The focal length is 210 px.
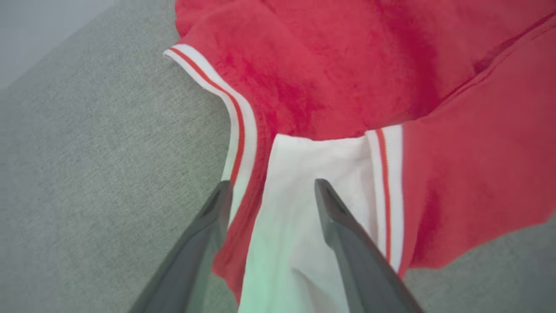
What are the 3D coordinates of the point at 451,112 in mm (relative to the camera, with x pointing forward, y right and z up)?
(112, 94, 29)

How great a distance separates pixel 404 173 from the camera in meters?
0.104

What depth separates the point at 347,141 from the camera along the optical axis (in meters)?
0.116

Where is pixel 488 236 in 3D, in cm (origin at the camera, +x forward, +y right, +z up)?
(10.4, 10.9, -3.7)

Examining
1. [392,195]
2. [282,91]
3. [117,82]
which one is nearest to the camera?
[392,195]

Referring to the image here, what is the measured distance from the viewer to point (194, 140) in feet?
0.494

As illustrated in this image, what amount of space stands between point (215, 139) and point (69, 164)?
125mm

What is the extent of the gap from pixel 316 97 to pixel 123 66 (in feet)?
0.548

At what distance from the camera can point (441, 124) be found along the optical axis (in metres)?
0.110

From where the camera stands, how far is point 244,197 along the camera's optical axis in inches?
5.11

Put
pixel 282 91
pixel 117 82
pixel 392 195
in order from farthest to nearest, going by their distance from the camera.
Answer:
pixel 117 82
pixel 282 91
pixel 392 195

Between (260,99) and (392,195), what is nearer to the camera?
(392,195)

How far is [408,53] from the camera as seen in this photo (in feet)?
0.431

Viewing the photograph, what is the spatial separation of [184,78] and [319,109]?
0.107 m

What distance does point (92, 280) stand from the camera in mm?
146

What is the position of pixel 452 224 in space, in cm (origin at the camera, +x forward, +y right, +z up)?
(10.4, 8.8, -2.9)

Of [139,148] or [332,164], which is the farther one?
[139,148]

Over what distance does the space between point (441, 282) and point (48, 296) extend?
28.0 centimetres

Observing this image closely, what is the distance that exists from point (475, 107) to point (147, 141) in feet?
0.688

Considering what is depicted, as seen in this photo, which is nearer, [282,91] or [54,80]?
[282,91]

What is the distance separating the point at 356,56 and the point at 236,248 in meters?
0.147

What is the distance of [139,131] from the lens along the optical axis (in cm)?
15.8

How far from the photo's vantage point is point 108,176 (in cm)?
15.5
